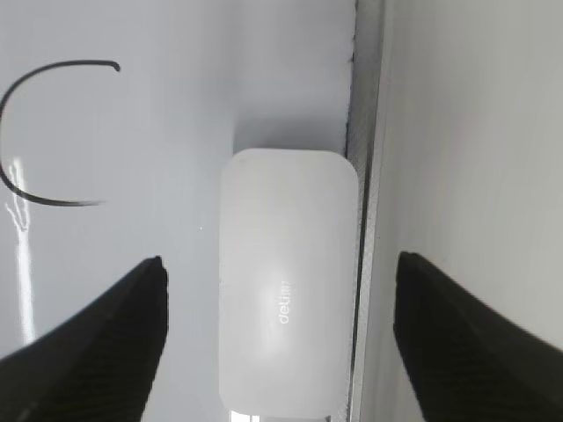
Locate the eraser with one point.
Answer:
[286, 281]

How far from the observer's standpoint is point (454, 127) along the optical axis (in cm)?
22.1

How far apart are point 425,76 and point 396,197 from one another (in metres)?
0.063

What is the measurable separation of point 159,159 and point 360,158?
0.104m

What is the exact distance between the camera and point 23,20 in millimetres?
215

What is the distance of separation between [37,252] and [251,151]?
0.134 metres

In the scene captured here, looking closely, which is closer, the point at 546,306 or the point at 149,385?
the point at 149,385

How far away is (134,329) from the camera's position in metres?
0.096

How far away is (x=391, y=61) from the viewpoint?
21.6 cm

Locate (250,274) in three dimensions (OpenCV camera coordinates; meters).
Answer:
(-0.017, 0.040, 0.217)

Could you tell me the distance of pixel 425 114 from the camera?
22.0 cm

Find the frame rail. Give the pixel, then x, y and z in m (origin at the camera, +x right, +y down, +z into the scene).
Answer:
[365,176], at (0.043, -0.010, 0.226)

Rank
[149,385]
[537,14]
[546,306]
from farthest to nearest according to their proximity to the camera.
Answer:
[546,306]
[537,14]
[149,385]

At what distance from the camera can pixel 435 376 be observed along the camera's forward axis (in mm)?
95

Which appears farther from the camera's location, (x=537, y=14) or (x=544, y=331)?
(x=544, y=331)

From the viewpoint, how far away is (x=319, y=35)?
21.0 cm

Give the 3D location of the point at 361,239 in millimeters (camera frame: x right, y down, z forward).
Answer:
(42, 24, 234)

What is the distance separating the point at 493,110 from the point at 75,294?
0.244 m

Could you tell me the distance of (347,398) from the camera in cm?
24.4
